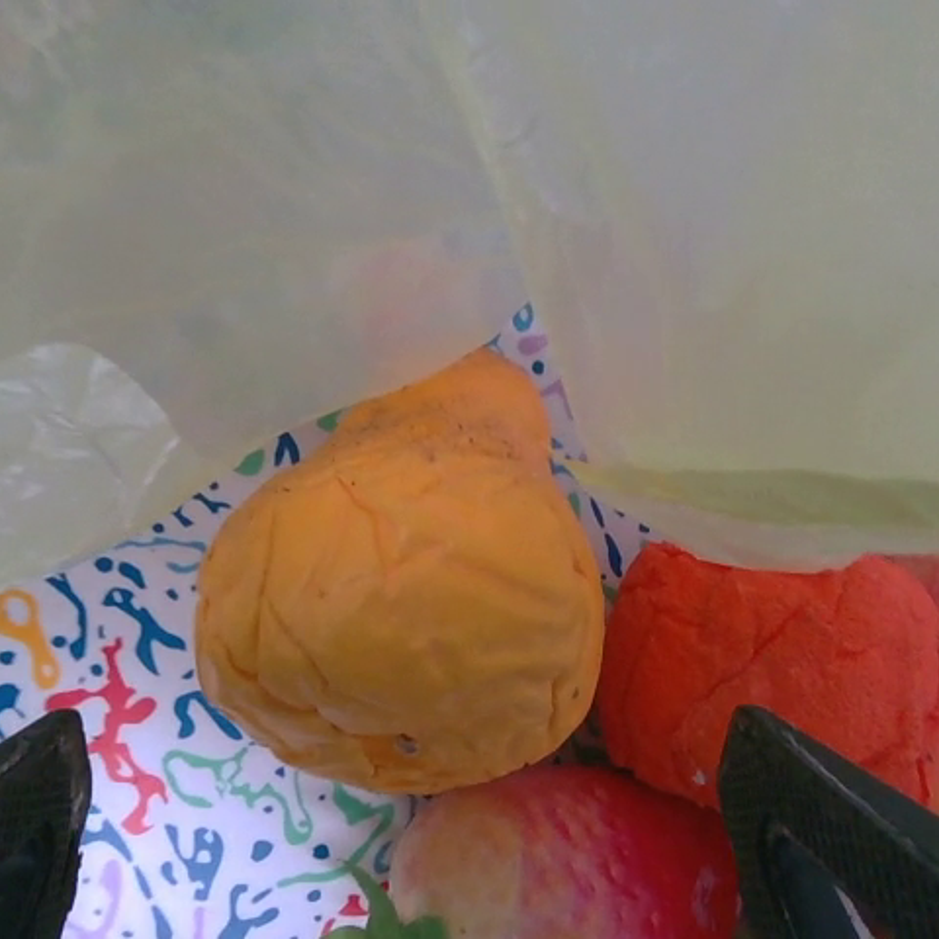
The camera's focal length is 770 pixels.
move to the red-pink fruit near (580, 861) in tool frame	Right 2.8cm, down 3.7cm, forward 1.2cm
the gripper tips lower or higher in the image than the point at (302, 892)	Higher
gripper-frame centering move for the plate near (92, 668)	Left 6.2cm, down 2.8cm
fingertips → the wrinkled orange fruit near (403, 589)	2.0cm
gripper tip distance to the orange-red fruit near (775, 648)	6.4cm
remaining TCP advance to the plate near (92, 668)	4.8cm
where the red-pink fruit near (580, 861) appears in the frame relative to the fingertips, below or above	Below
